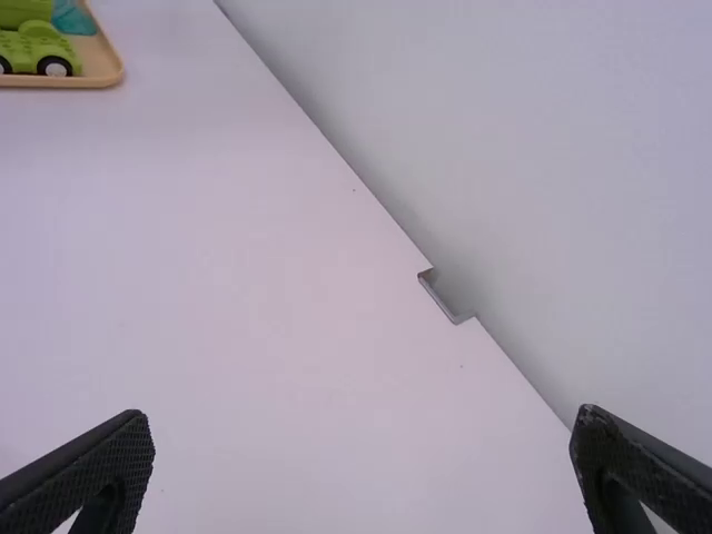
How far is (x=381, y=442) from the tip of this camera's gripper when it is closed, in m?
0.239

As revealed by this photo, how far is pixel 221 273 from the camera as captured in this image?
14.11 inches

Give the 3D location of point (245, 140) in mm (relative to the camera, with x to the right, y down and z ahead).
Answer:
(-124, -145, 481)

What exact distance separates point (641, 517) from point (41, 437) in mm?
286

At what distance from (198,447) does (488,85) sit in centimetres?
37.4

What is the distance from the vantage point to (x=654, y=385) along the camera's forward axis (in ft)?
1.125

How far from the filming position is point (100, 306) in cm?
30.3

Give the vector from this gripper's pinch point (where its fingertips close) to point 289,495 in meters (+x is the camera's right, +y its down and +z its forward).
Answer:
(-0.043, 0.105, 0.176)

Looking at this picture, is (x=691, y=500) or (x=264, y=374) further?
(x=264, y=374)

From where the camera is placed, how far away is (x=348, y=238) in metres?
0.443

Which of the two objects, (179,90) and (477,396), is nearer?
(477,396)

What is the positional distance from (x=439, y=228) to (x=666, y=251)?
21.1 centimetres

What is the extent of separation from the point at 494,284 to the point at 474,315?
37 millimetres

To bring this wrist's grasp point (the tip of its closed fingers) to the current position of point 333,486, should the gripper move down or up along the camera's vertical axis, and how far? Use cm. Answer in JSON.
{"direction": "down", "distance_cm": 10.6}

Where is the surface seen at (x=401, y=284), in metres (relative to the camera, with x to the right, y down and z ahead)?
(0.043, 0.012, 0.430)

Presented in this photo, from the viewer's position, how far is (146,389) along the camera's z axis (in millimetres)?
279

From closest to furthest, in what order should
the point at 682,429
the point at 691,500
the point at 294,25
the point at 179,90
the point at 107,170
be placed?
the point at 691,500 → the point at 682,429 → the point at 107,170 → the point at 179,90 → the point at 294,25

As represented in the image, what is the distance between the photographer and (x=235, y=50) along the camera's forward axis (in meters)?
0.600

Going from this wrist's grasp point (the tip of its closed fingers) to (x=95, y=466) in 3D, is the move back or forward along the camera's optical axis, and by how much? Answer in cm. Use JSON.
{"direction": "back", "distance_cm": 1.9}

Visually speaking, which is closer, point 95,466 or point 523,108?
point 95,466

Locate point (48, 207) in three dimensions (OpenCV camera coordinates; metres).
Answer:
(-0.240, -0.050, 0.336)

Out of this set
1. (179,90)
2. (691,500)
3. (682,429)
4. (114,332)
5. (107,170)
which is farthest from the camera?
(179,90)

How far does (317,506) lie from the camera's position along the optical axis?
10.74 inches

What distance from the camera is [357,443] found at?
1.015 ft

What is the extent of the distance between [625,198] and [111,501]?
36.5 cm

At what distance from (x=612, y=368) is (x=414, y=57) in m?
0.351

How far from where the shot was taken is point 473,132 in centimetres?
41.6
